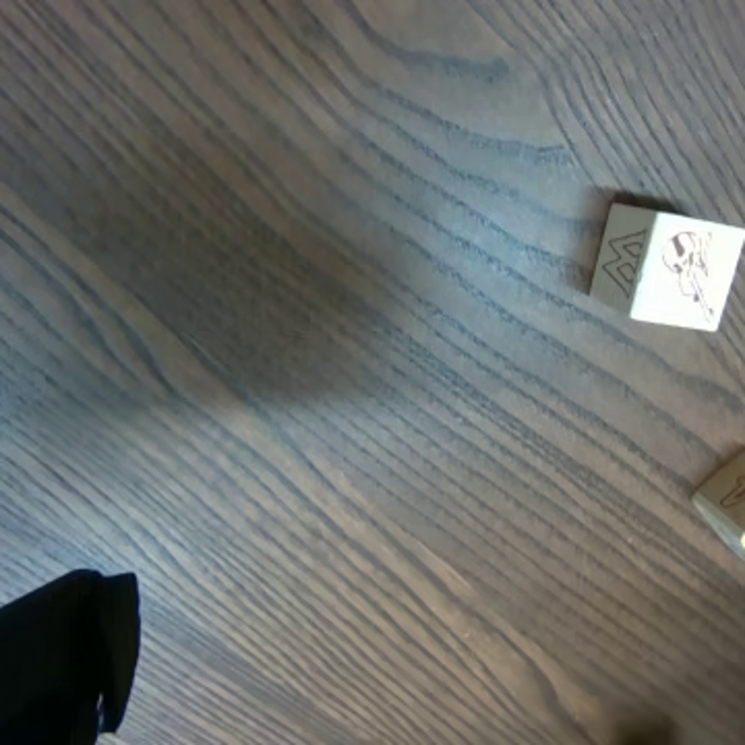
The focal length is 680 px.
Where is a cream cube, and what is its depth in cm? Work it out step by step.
Location: (665, 267)
Endpoints: (599, 255), (731, 282)
Apparent span = √((731 − 599)² + (282 − 255)²) = 135 px
True span ≈ 3.9 cm
Distance = focal length × true span / apparent span = 680 × 3.9 / 135 = 19.6 cm
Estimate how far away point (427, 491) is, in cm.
22.8
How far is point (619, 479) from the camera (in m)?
0.245
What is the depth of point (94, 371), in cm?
19.2
